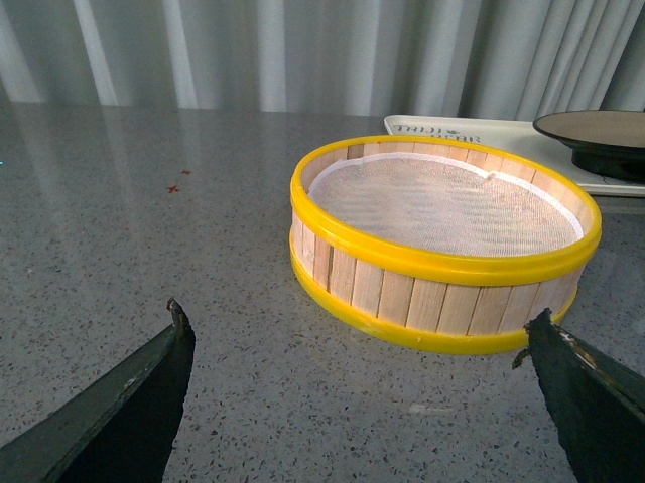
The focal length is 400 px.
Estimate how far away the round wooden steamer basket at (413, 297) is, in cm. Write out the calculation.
Real span ≈ 17.9 cm
Edges: (292, 223), (583, 267)
Apparent span = sqrt((583 - 292)^2 + (267 - 223)^2) = 294 px
Depth = focal length * real span / apparent span = 400 * 17.9 / 294 = 24.4 cm
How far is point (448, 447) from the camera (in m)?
0.187
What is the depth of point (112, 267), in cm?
29.9
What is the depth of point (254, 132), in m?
0.629
